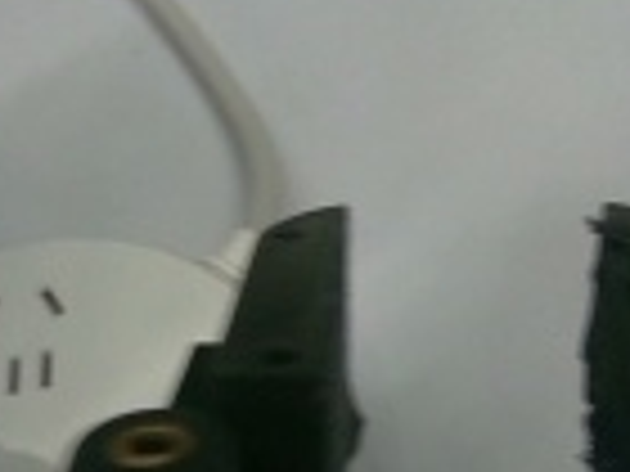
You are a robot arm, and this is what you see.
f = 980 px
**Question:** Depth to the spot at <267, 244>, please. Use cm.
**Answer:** roughly 10.7 cm

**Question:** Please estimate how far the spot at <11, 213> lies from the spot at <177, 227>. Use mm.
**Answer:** roughly 45 mm

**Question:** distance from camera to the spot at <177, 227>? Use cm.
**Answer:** roughly 23.3 cm

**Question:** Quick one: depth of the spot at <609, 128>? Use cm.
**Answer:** roughly 21.9 cm

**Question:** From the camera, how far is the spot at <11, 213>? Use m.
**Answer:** roughly 0.247 m

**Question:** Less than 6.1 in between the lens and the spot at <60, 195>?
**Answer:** no

